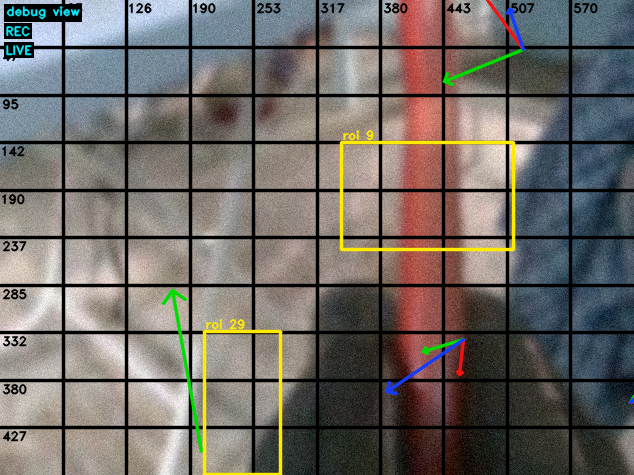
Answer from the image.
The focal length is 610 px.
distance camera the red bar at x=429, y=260 0.079 meters
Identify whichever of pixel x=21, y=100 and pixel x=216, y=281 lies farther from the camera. pixel x=216, y=281
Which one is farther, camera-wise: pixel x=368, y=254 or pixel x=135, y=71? pixel x=368, y=254
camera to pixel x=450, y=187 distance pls 0.086 meters
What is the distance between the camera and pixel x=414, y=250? 0.081 meters
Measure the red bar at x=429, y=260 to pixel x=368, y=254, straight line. 1.252 meters
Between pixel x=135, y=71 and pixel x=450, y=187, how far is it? 0.349 meters
